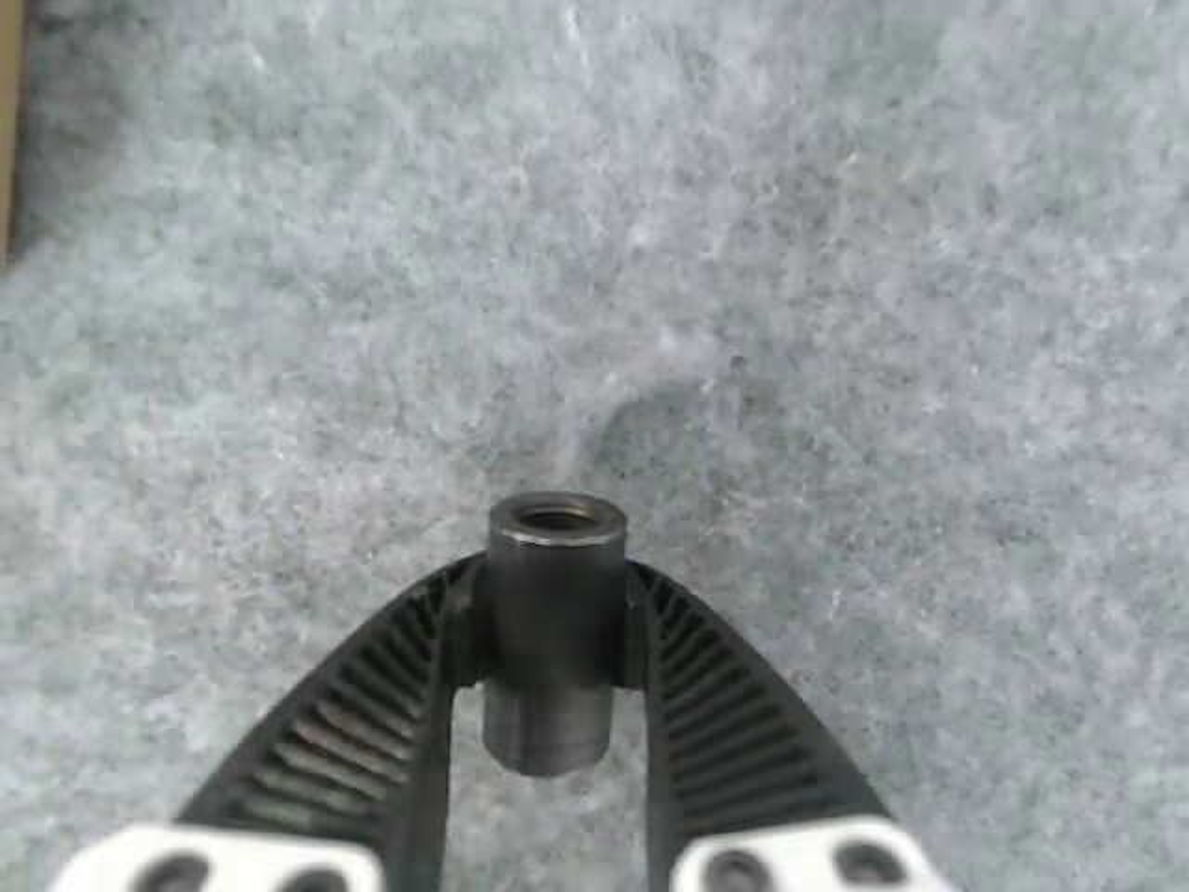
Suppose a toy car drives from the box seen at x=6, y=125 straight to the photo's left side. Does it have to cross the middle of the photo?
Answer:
No.
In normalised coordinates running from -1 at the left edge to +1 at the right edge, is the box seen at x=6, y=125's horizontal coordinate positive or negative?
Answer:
Negative.
